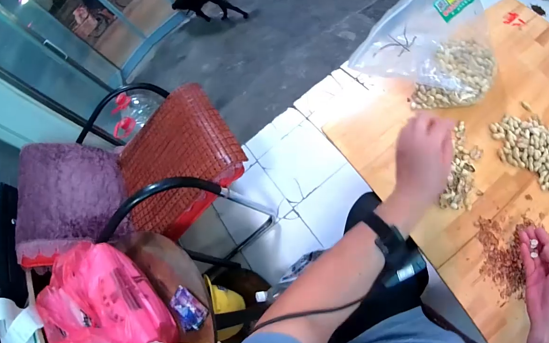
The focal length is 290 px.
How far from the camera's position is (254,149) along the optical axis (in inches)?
56.59

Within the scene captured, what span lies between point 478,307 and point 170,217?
0.887m

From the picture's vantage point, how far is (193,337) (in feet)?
1.945

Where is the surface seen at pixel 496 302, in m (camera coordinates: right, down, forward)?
(0.403, 0.235, 0.375)

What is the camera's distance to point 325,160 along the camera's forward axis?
4.068 feet

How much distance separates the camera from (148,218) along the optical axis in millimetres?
945

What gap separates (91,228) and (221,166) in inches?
18.87

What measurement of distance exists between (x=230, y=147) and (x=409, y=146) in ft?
1.996

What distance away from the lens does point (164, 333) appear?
1.814ft

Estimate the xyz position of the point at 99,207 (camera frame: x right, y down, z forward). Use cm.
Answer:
(-61.2, 11.0, 87.1)

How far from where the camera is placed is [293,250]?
47.28 inches

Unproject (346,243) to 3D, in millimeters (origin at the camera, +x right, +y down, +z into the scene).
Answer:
(99, 99, 382)

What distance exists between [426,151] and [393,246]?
0.461 feet

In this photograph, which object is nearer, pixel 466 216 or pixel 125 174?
pixel 466 216

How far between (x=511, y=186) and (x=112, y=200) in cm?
118.4

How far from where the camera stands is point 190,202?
2.879 ft

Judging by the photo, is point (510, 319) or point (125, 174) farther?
point (125, 174)

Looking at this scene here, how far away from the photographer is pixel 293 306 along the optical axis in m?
0.335

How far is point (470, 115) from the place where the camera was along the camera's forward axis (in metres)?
0.517

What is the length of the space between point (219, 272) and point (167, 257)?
0.630 m
